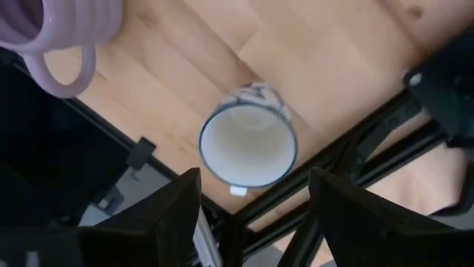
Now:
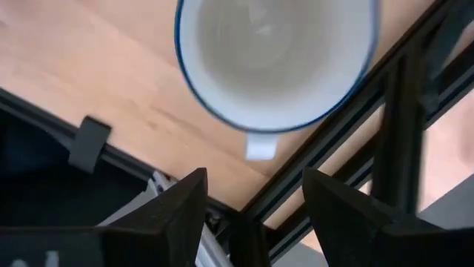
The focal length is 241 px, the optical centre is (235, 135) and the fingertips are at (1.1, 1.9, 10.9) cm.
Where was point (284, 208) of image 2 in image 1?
[263, 219]
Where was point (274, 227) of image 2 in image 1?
[256, 230]
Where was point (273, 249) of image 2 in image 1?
[251, 246]
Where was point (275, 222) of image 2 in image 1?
[257, 227]
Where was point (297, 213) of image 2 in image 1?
[274, 224]
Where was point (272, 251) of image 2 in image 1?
[250, 247]
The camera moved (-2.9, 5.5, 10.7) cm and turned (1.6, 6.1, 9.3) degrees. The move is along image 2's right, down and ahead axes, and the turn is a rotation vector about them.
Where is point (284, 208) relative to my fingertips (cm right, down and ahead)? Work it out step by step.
Same point in image 1: (263, 219)
Lens distortion: small
Corrected for the turn = (263, 219) rotated by (-1.6, -6.1, -9.3) degrees = (251, 222)
Shift in x = 251 − 284 = -33 px
Pixels from centre = 251 − 235 = 16 px
Depth = (focal length × move right − pixels from centre × move ahead) / shift = (241 × (-2.9) − 16 × 10.7) / (-33) = (-698.9 − 171.2) / (-33) = -870.1 / (-33) = 26.4 cm
Right of the camera = (x − centre x) × depth / focal length = (284 − 235) × 26.4 / 241 = 5.4 cm
Down from the camera = (y − centre y) × depth / focal length = (208 − 135) × 26.4 / 241 = 8.0 cm
From the fingertips = (right, down, depth) − fingertips = (5.4, 8.0, 26.4) − (1.1, 1.9, 10.9) = (4.3, 6.1, 15.5) cm
Is that point where the fingertips would close? no
